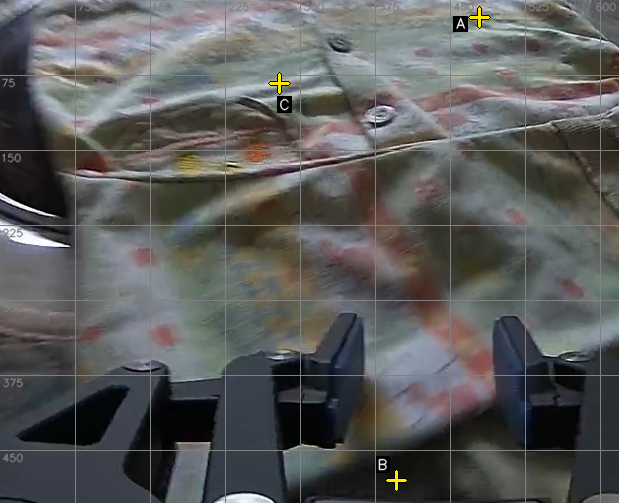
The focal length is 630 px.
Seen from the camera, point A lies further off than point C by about 2.3 inches.
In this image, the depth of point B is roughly 6.2 inches.
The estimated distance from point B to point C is 8.0 inches.
